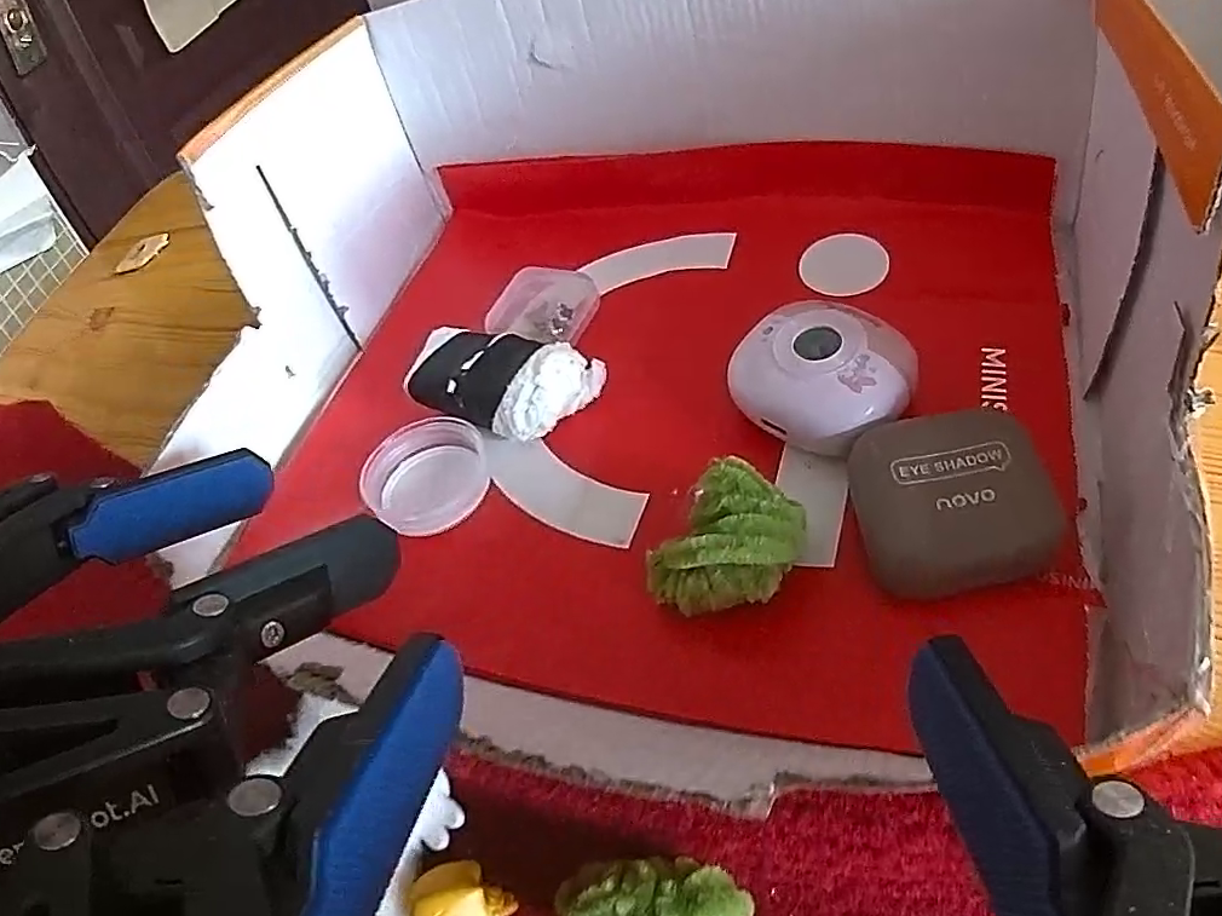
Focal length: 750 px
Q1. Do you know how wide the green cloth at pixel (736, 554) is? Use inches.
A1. Best guess: 1.0 in.

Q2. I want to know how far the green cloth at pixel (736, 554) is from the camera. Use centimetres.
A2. Its depth is about 16.6 cm.

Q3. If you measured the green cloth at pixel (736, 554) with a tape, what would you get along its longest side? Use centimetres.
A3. 3.7 cm, roughly.

